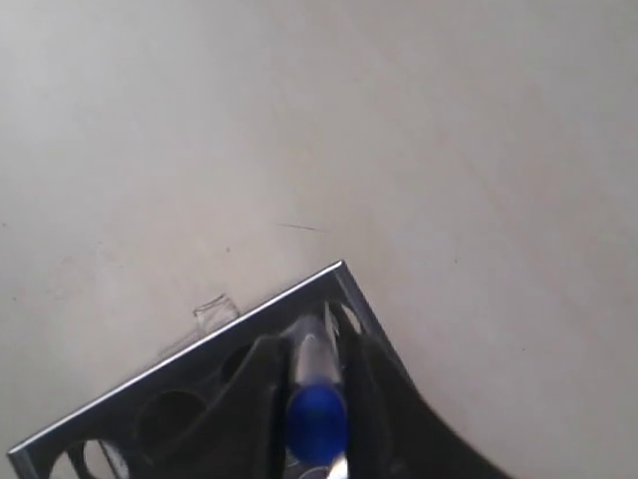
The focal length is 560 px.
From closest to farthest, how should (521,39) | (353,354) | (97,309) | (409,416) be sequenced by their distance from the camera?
(409,416)
(353,354)
(97,309)
(521,39)

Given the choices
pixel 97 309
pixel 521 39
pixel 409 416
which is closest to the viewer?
pixel 409 416

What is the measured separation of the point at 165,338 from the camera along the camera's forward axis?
253mm

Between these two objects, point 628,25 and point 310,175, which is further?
point 628,25

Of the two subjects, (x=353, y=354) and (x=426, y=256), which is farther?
(x=426, y=256)

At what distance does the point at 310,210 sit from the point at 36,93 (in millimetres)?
139

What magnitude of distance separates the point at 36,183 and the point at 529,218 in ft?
0.775

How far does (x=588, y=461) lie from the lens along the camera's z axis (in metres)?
0.269

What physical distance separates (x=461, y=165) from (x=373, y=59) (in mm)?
71

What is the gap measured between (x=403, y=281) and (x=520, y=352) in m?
0.065

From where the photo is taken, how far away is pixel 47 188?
25.7 centimetres

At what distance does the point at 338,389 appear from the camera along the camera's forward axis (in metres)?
0.108

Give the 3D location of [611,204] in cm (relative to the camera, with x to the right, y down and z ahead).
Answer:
(15.0, -1.8, 29.2)

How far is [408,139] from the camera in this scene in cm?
28.4

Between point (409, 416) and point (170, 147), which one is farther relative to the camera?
point (170, 147)

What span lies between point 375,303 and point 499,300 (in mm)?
62

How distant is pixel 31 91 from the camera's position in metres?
0.264

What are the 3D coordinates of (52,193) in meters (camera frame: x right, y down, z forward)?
(-0.121, -0.021, 0.257)

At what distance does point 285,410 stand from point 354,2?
0.807 ft

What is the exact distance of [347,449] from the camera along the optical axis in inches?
4.31

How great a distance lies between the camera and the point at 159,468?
0.232ft

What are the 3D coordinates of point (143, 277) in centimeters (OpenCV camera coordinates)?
(-7.9, 1.7, 25.6)

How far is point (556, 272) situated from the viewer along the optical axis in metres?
0.283
